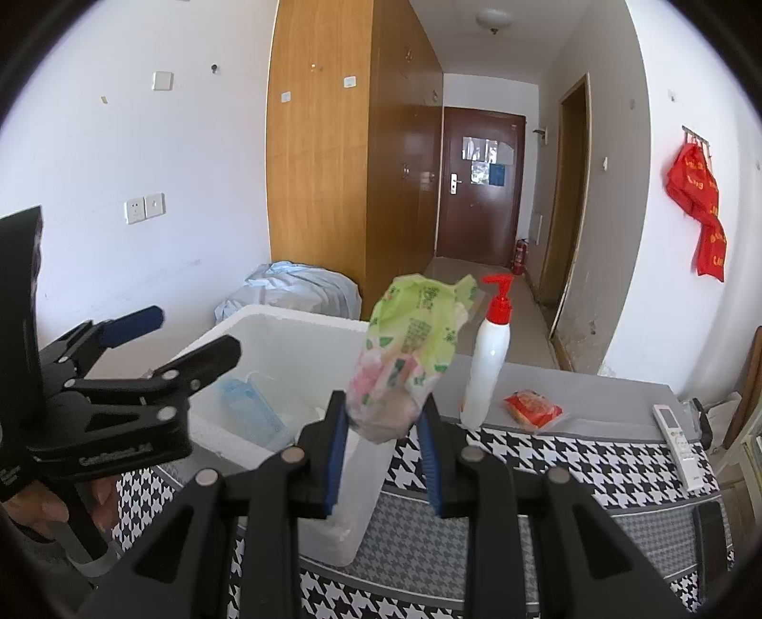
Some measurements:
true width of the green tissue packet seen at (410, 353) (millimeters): 35
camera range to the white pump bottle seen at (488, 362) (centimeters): 30.1
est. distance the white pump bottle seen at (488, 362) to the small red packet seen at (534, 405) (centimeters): 12.6
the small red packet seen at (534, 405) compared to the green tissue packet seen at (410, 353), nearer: green tissue packet
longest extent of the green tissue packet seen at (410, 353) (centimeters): 7.3
